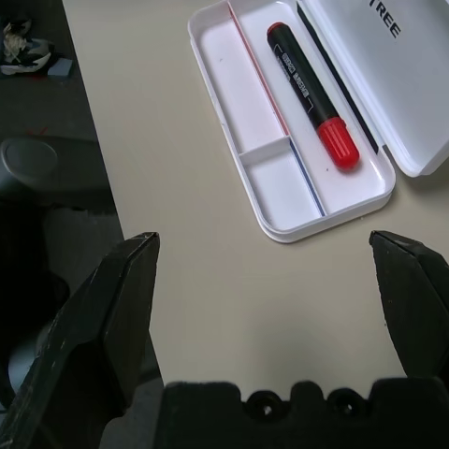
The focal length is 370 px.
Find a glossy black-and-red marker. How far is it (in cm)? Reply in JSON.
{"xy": [330, 126], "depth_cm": 23.5}
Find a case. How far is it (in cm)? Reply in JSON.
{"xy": [412, 70], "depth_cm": 19.2}
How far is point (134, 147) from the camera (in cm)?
27.1
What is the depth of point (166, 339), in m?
0.22
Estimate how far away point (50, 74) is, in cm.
134.0
